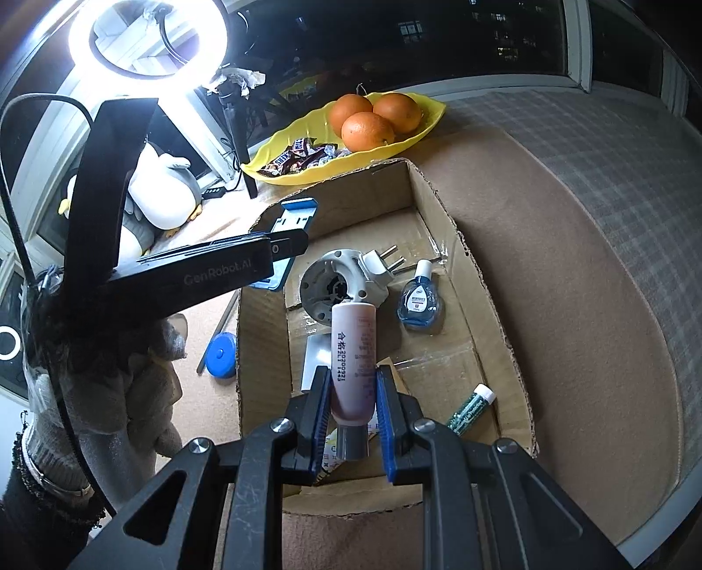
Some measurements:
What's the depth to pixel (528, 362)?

~6.9 inches

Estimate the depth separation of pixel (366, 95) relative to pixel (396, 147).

~2.2 inches

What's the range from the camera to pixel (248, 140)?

~17.6 inches

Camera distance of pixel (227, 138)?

~16.7 inches

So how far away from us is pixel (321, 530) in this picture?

~6.4 inches

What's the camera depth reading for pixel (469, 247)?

~9.3 inches

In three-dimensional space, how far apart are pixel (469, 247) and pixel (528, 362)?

~4.7 inches

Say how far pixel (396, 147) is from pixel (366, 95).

~6.3 inches

